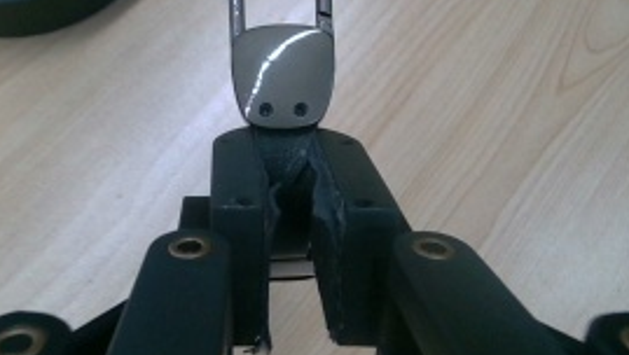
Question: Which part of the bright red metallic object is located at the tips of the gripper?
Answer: The metallic object is grey rather than red, and its rounded end is at the tips of the gripper.

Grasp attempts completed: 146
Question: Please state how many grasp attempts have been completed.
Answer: 146 grasp attempts

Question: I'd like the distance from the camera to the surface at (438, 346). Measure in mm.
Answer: 63mm

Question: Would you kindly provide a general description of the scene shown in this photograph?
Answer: A black two-fingered gripper extends from the bottom of the view over a pale surface with a wood-grain pattern. At its fingertips is a shiny grey metallic object with a rounded body, two small dark dots and two prongs extending towards the top of the frame. Part of a dark, curved object is visible in the upper left corner.

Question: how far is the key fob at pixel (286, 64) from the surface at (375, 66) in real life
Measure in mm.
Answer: 146mm

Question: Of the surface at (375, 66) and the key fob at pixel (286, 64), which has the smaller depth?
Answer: the key fob at pixel (286, 64)

